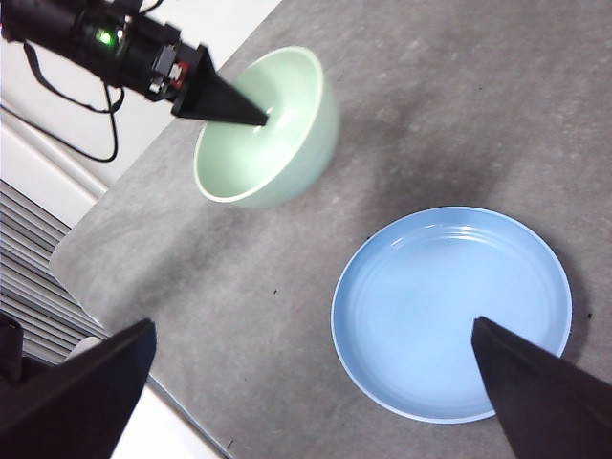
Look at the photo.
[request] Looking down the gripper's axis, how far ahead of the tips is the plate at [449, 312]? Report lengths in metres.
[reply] 0.223 metres more.
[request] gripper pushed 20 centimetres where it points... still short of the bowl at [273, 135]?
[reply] Yep
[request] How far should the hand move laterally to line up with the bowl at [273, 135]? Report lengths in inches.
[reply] 1.6 inches to the left.
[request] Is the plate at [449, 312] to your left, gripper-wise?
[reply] Nope
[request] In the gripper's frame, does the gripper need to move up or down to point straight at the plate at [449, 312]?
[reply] Shift down.
